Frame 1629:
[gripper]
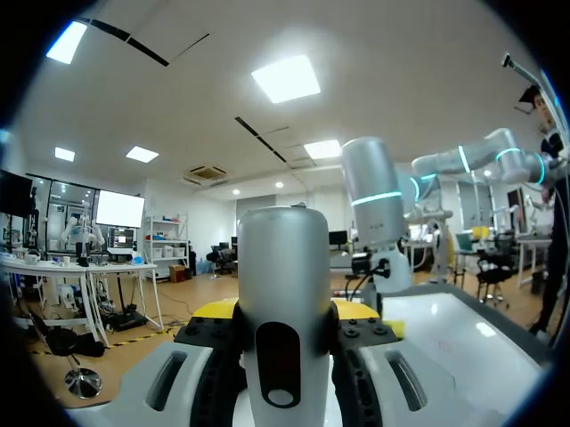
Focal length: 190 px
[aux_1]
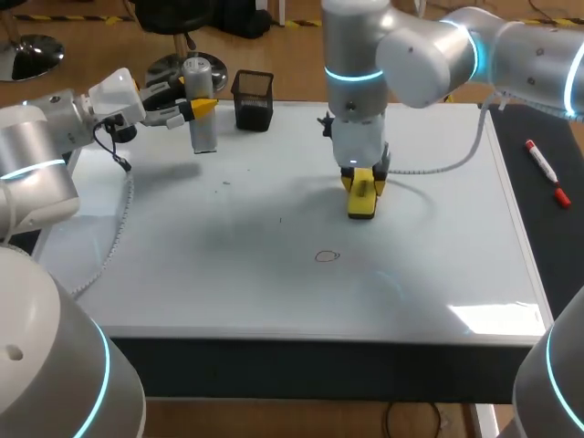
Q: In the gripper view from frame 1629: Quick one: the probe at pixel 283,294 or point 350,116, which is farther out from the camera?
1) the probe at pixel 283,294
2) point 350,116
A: 2
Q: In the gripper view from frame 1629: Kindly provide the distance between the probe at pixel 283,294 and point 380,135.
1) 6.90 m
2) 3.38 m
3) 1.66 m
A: 2
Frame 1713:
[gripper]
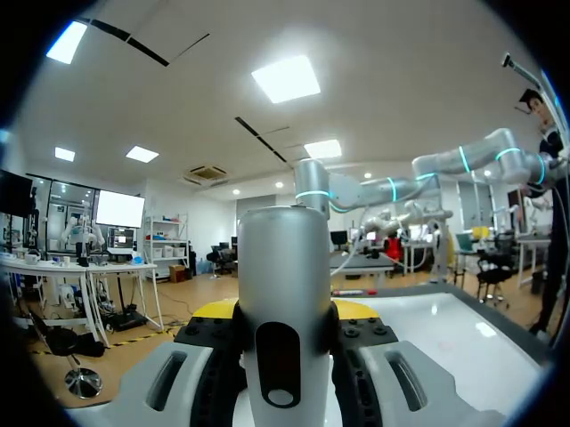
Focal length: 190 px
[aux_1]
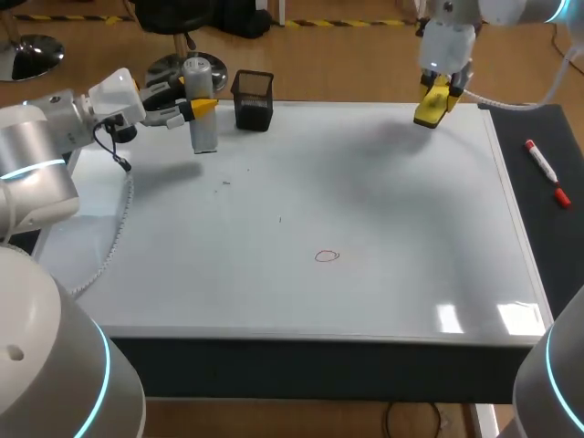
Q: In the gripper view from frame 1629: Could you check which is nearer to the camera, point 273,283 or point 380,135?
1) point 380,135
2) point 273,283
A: 2
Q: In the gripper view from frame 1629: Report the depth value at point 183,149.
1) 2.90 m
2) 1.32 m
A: 1
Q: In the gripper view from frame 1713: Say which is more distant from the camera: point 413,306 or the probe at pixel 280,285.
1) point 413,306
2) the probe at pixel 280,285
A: 1
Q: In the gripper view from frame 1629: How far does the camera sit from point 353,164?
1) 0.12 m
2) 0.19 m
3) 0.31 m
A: 3
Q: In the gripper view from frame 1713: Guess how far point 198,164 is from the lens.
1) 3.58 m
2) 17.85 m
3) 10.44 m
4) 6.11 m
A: 1
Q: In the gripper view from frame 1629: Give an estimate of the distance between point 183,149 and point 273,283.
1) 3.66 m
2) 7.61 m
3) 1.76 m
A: 1
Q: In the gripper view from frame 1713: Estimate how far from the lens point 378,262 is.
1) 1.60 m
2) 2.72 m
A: 1
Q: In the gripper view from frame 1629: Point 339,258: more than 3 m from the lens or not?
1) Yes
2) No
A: 2
